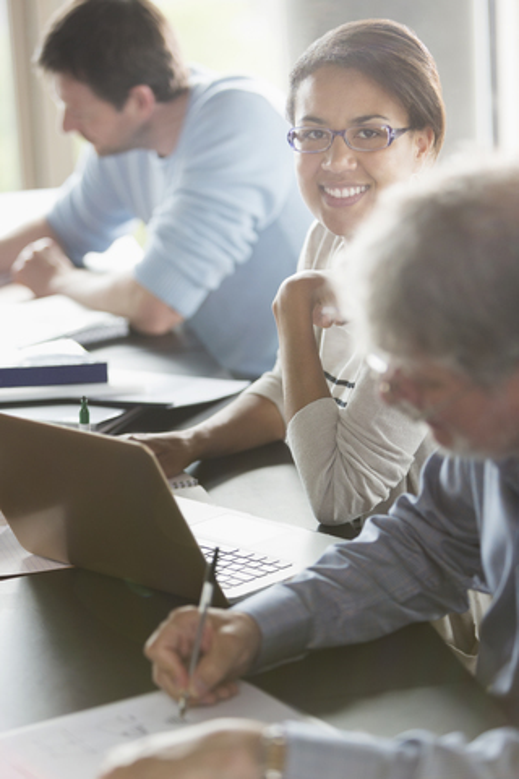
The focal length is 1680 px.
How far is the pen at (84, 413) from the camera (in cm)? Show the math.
Edge pixels: (83, 396), (85, 430)
Real size parallel to the image plane ≈ 4.0 cm
Size in the image = √((85 − 83)² + (430 − 396)²) = 34 px
Distance = focal length × real size / size in the image = 1680 × 4.0 / 34 = 197.6 cm
